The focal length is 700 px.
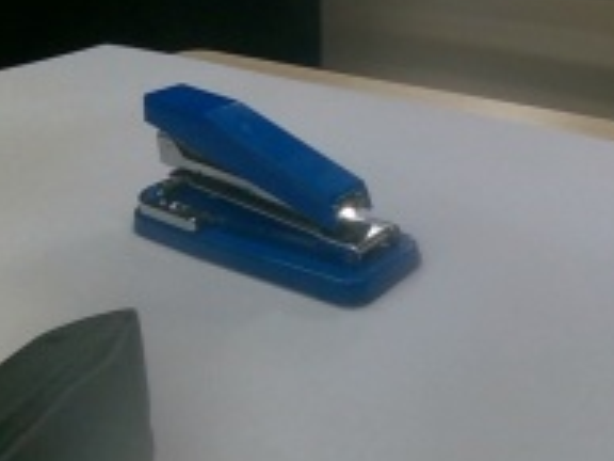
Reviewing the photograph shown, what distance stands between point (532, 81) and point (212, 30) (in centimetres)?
71.2

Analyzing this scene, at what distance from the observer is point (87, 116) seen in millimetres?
502

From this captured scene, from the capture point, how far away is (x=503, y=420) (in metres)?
0.199

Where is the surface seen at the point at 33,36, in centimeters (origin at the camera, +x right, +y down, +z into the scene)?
(-34.3, -24.5, 97.9)

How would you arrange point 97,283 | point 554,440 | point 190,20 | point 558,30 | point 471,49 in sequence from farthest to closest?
1. point 471,49
2. point 558,30
3. point 190,20
4. point 97,283
5. point 554,440

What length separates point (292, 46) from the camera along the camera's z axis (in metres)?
1.408

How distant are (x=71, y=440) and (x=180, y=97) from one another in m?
0.256

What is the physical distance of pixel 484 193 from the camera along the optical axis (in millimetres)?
346

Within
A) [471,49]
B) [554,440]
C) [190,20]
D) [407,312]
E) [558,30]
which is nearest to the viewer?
[554,440]

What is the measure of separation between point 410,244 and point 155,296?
10.3 centimetres

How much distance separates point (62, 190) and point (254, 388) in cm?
20.6

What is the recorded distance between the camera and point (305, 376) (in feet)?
0.752

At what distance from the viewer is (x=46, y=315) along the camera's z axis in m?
0.279

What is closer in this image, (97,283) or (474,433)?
(474,433)

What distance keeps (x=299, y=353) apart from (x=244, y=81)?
35.6 cm

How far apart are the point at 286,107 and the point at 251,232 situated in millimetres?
212

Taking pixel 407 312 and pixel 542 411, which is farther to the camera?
pixel 407 312

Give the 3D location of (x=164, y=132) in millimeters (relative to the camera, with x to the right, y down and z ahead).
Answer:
(-62, -43, 332)

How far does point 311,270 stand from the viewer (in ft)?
0.886

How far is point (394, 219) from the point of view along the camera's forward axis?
0.327 meters

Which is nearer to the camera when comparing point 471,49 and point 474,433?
point 474,433

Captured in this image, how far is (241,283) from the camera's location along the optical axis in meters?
0.287

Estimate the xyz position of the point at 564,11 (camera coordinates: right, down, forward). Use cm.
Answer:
(53.7, -45.8, 142.0)
